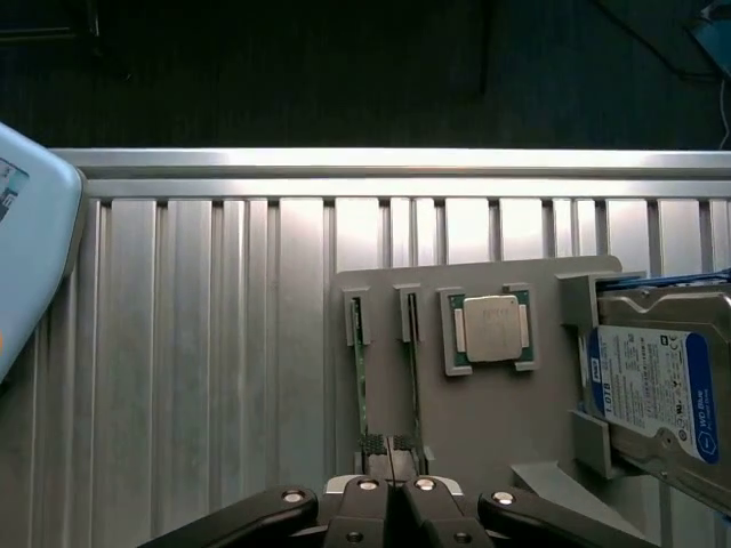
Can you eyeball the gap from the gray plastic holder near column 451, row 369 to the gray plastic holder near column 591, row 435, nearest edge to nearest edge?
7.4 cm
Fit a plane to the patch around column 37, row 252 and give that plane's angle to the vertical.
87 deg
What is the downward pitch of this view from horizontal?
84 deg
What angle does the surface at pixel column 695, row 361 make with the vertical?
0 deg
